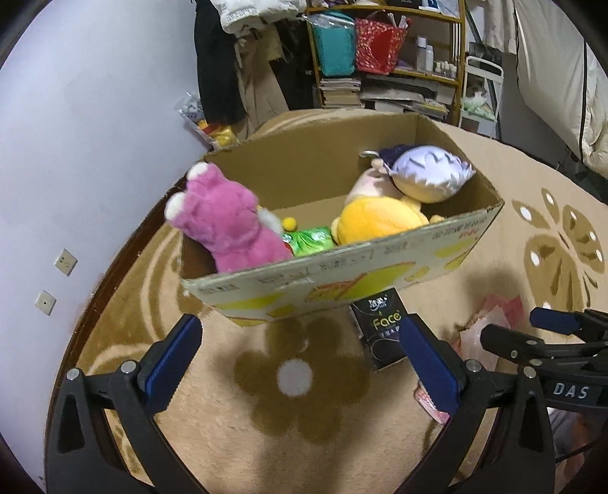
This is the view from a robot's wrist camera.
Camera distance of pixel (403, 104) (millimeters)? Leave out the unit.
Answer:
880
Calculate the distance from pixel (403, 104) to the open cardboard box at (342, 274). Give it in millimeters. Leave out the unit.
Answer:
1104
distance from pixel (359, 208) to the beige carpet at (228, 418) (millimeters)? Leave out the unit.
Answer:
222
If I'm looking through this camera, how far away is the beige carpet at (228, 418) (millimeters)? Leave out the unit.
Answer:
161
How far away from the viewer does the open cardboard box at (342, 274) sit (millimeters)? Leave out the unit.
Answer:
155
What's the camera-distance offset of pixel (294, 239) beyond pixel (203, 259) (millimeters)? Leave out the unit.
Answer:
59
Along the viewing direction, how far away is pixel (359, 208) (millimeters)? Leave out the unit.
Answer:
198
